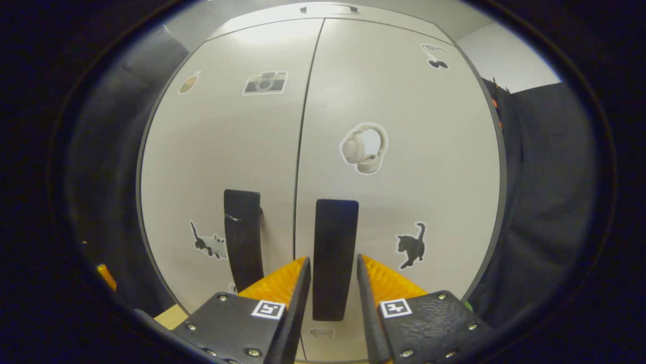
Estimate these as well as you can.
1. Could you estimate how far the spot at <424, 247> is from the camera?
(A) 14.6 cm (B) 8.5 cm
(A) 14.6 cm
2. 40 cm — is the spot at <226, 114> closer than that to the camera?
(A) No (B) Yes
(B) Yes
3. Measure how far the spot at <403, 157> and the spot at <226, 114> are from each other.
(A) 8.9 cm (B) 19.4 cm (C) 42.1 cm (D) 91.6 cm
(B) 19.4 cm
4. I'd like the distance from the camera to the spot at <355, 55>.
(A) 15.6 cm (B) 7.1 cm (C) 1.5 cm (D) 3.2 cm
(A) 15.6 cm
